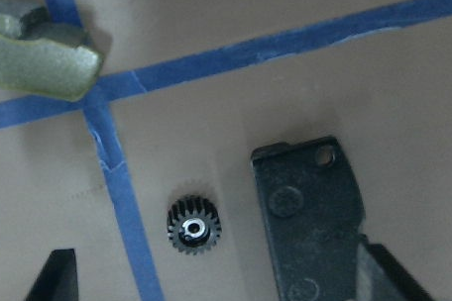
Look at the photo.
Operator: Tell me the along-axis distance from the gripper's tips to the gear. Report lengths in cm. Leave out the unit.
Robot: 2.8
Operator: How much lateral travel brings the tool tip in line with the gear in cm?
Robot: 0.6 to the left
